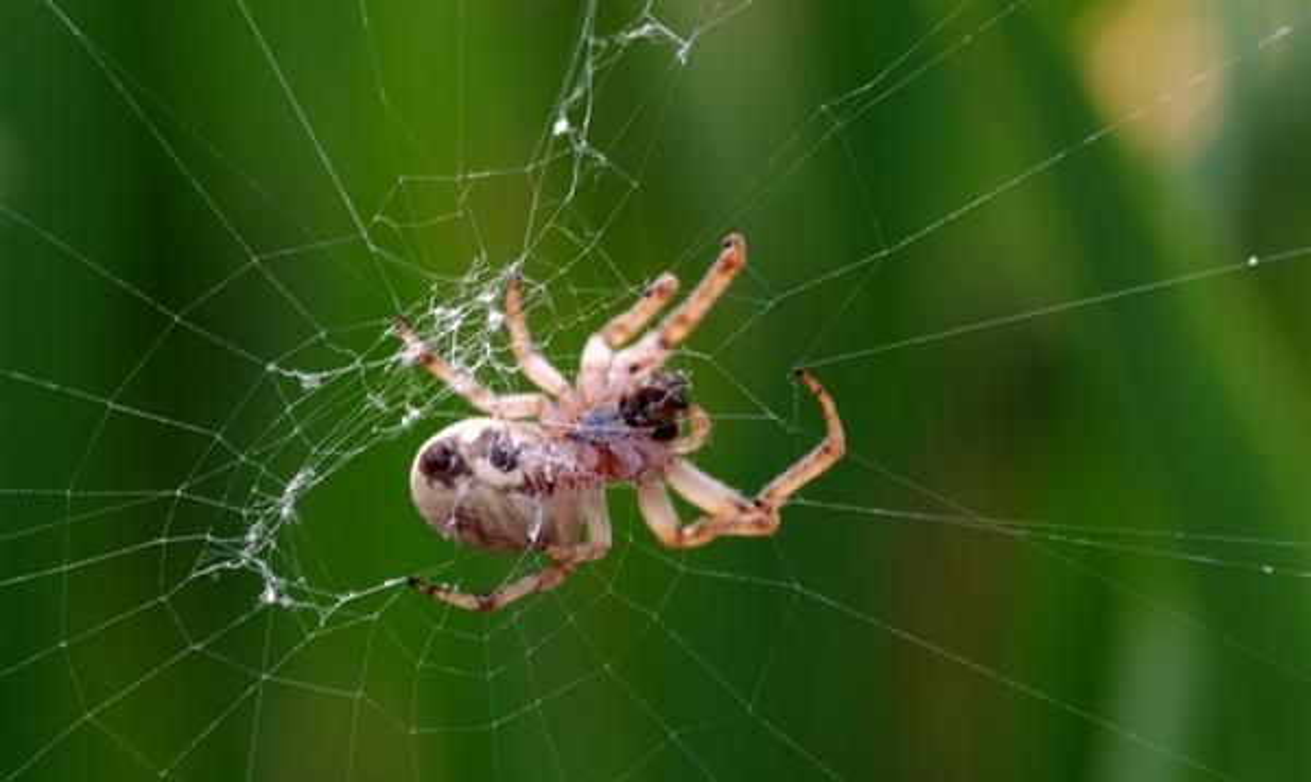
straight-line distance the spider at (588, 444) to the point at (774, 173) (cm): 1.2
the spider camera depth (cm): 7.8
range to the point at (853, 18) (cm): 7.1
